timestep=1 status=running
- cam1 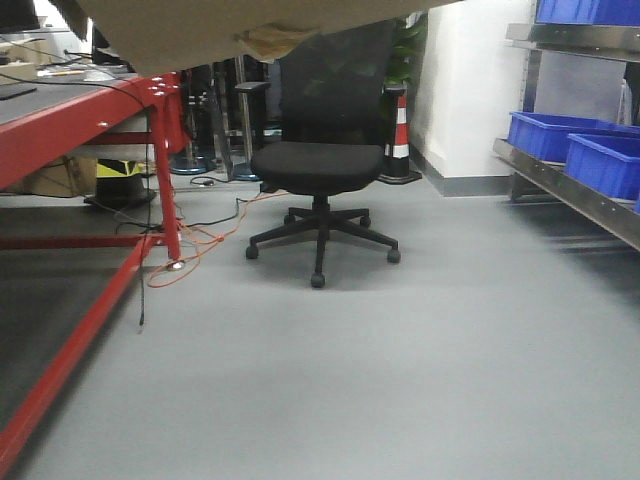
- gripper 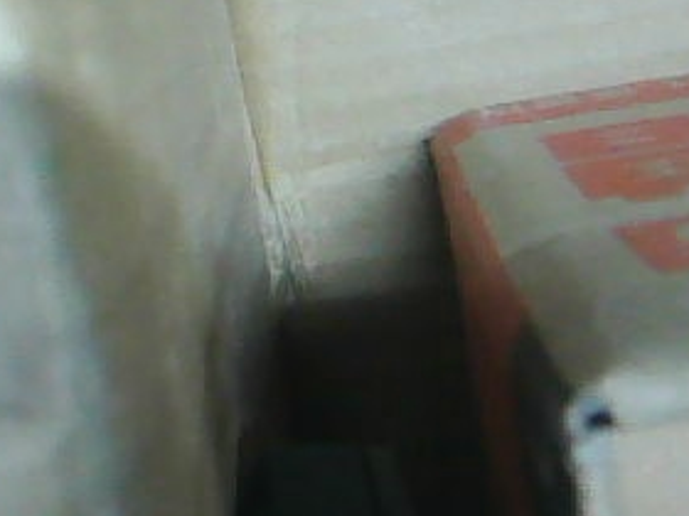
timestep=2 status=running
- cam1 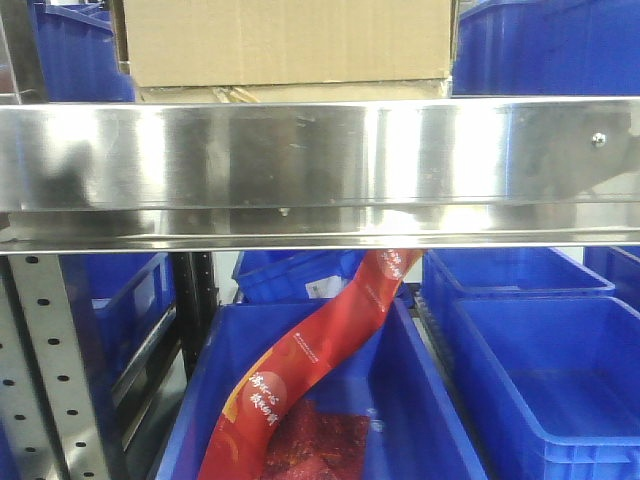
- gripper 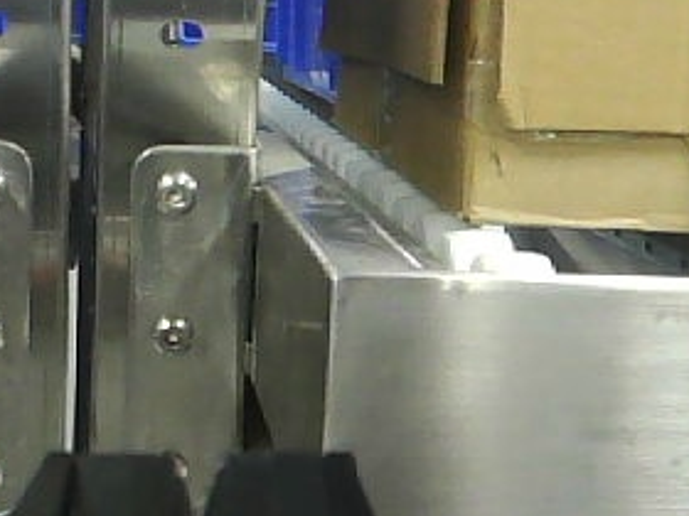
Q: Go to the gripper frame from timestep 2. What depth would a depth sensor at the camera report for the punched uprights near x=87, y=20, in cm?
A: 35.5 cm
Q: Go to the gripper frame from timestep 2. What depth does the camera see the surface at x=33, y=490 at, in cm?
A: 10.3 cm
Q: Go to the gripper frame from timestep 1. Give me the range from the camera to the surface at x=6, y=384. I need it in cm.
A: 6.4 cm
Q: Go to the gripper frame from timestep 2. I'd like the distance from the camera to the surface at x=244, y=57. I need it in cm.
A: 36.1 cm
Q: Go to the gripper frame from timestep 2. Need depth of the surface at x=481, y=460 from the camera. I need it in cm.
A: 28.0 cm
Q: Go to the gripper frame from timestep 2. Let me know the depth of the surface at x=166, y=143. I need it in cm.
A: 36.2 cm
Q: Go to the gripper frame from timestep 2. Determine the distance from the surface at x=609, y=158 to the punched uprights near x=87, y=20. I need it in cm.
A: 15.8 cm
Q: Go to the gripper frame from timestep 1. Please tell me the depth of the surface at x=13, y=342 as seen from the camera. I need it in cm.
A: 6.3 cm
